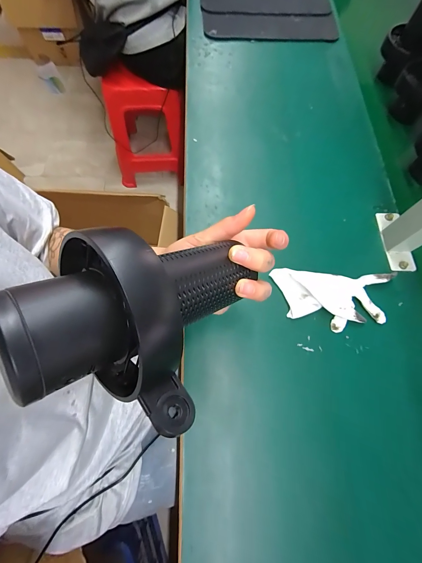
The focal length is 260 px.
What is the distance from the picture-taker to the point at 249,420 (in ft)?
1.052

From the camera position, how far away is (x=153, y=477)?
1.250ft

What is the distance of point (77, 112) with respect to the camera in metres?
1.466

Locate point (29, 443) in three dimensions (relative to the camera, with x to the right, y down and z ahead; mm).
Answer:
(-163, 146, 233)

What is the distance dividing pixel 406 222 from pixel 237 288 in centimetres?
31.2

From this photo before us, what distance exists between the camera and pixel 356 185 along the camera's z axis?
43.4 cm

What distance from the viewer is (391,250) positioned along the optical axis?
1.281ft

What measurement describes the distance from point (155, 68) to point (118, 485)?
112.5cm

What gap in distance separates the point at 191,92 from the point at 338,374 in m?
0.551

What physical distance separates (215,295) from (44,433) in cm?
22.4

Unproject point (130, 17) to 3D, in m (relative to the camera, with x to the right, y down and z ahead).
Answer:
(-0.234, -0.770, 0.756)

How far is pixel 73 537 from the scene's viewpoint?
1.135ft

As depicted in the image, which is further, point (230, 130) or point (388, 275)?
point (230, 130)

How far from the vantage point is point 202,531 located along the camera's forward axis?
27.9 centimetres

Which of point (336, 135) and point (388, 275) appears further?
point (336, 135)

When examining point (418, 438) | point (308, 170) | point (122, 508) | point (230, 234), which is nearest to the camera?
point (230, 234)

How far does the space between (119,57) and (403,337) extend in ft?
3.690

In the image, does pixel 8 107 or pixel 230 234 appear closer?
pixel 230 234

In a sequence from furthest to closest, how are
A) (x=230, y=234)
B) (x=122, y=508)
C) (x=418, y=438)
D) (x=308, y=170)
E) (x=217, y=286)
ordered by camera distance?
(x=308, y=170), (x=122, y=508), (x=418, y=438), (x=230, y=234), (x=217, y=286)

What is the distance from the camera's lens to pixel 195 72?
0.527m

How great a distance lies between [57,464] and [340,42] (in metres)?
0.888

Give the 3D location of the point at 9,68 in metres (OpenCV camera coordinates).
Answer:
(-1.171, -1.236, 1.502)

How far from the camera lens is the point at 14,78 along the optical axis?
149.0 centimetres
